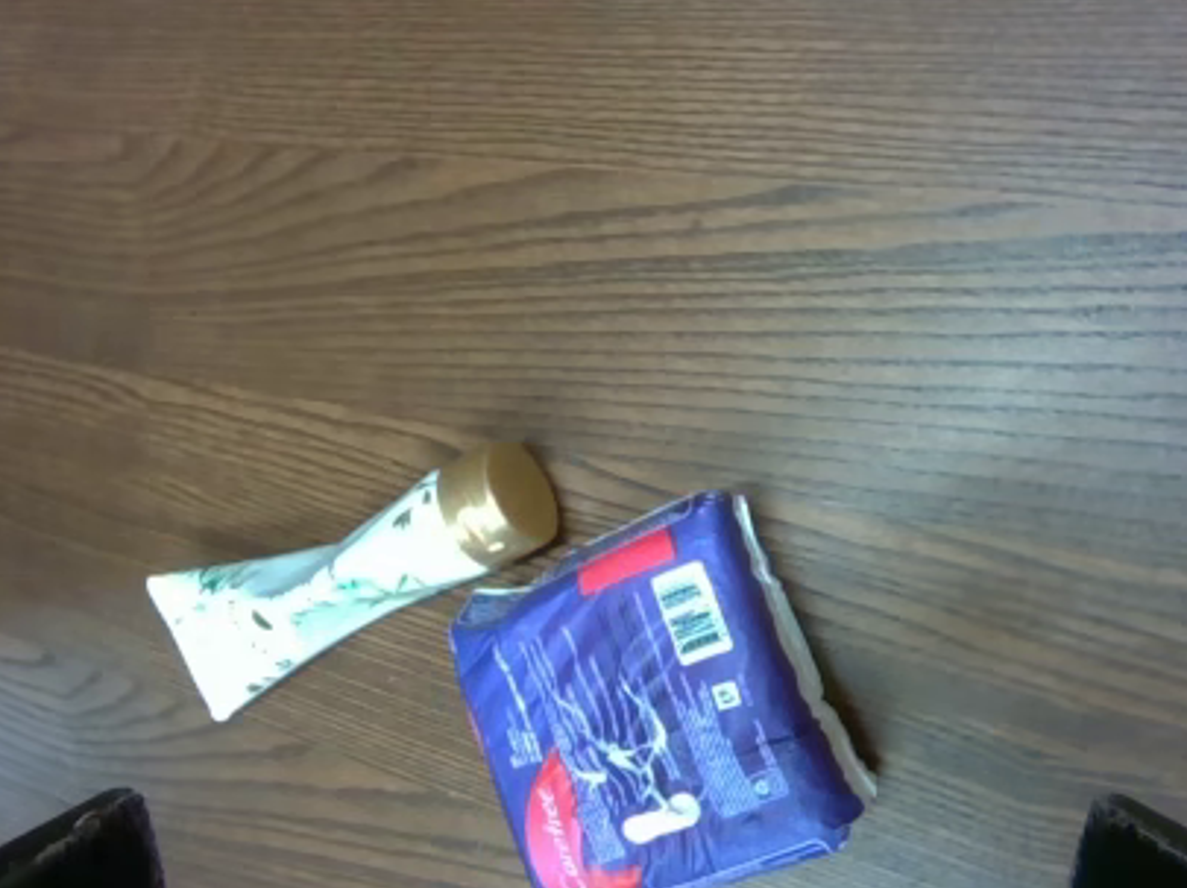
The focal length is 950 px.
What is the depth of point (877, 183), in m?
0.358
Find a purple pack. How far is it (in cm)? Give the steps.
Pixel: (681, 775)
Opposite edges: (574, 554), (723, 883)
Apparent size = √((723 − 574)² + (883 − 554)²) = 361 px
Physical size ≈ 12.5 cm
Depth = focal length × physical size ÷ apparent size = 950 × 12.5 ÷ 361 = 32.9 cm
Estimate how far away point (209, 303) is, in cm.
48.2
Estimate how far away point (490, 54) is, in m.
0.420
